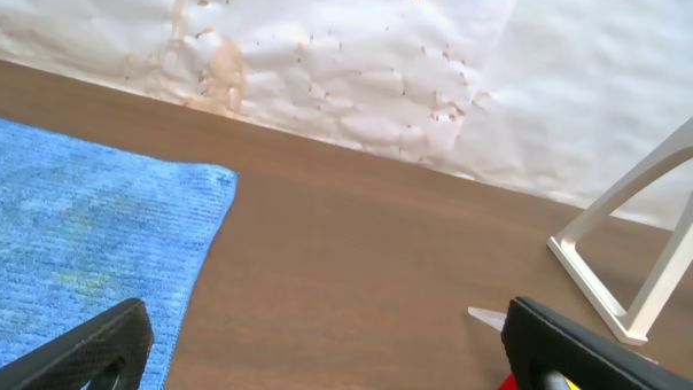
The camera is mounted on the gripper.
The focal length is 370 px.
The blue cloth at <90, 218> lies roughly 31.7 cm from the fingertips.
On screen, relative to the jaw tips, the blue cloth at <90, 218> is higher.
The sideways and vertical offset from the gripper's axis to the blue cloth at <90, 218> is 22.1 cm left and 10.4 cm down.
